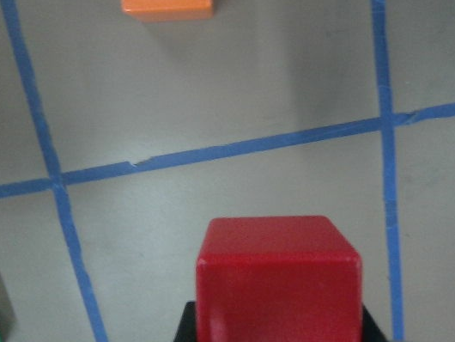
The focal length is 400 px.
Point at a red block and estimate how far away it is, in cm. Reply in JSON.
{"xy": [278, 302], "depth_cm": 11.9}
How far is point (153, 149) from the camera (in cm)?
28.9
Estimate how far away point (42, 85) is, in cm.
27.4
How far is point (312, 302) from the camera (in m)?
0.119
